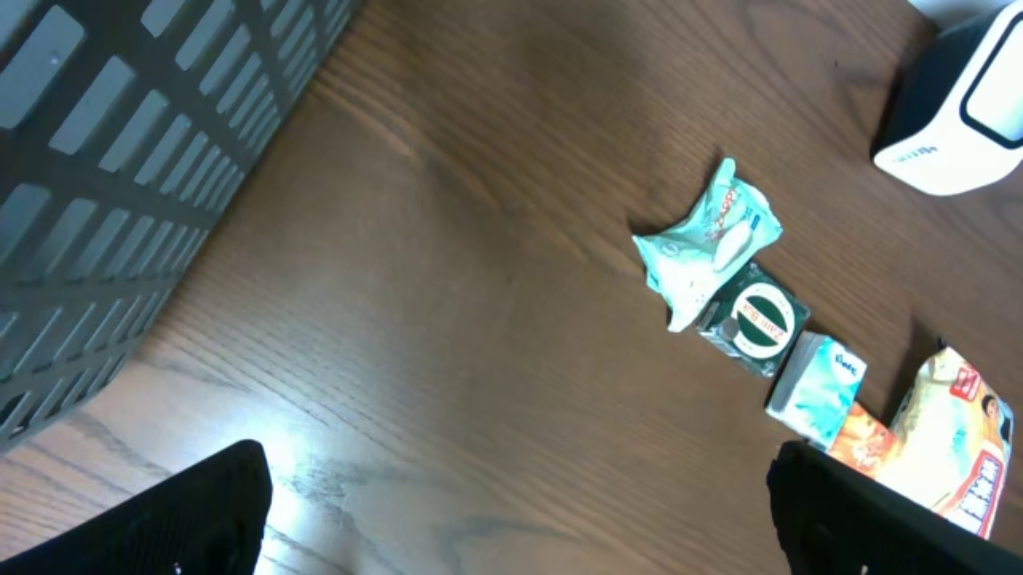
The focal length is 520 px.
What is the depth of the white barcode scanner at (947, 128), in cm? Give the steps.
Real size ≈ 13.0 cm
Opposite edges: (947, 31), (947, 194)
Apparent size = 194 - 31 = 163 px
Depth = focal length * real size / apparent size = 520 * 13.0 / 163 = 41.5 cm
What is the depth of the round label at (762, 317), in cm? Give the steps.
Real size ≈ 5.6 cm
Opposite edges: (762, 283), (762, 358)
Apparent size = 358 - 283 = 75 px
Depth = focal length * real size / apparent size = 520 * 5.6 / 75 = 38.8 cm
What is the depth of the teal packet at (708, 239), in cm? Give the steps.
Real size ≈ 10.8 cm
Opposite edges: (652, 288), (761, 194)
Apparent size = sqrt((761 - 652)^2 + (288 - 194)^2) = 144 px
Depth = focal length * real size / apparent size = 520 * 10.8 / 144 = 39.0 cm
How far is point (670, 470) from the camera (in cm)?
39.4
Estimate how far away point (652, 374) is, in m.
0.391
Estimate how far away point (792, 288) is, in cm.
42.0
